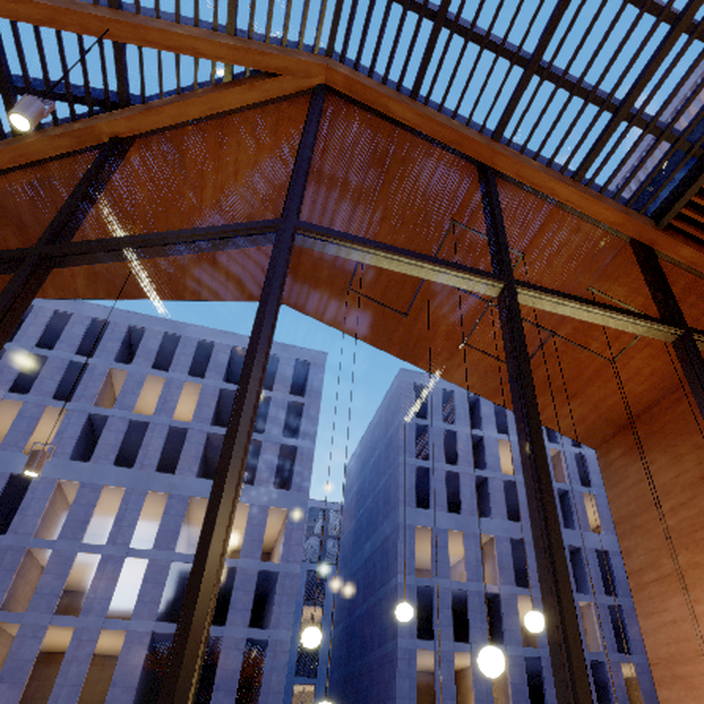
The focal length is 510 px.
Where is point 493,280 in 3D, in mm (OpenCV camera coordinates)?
(1291, -646, 4461)

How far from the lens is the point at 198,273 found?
8.15 m

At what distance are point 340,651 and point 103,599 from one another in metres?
18.7

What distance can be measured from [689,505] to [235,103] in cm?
773

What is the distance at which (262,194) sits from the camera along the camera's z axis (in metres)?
7.20

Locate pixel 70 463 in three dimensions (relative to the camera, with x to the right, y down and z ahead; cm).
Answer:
(-1365, 550, 2633)

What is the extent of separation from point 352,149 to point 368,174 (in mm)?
366

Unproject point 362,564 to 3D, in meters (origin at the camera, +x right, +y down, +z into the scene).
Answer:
(0.85, 14.48, 34.20)

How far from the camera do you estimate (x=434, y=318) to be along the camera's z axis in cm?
798

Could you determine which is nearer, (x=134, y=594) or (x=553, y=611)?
(x=553, y=611)

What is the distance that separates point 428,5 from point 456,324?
4215mm

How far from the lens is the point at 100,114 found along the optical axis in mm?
5879

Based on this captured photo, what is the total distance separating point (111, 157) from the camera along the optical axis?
574 centimetres

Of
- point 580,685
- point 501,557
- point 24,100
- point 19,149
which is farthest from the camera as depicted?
point 501,557

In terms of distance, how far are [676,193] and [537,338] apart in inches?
110

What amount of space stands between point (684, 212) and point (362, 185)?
392 centimetres

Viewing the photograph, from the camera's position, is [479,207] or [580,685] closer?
[580,685]

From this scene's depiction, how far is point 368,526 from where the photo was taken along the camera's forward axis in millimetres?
34675

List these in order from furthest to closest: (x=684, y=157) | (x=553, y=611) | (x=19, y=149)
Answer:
(x=19, y=149)
(x=684, y=157)
(x=553, y=611)

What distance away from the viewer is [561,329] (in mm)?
7227

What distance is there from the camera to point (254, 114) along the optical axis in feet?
20.6

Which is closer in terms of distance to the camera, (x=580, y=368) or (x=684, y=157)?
(x=684, y=157)

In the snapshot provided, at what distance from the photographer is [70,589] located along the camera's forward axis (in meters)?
29.6
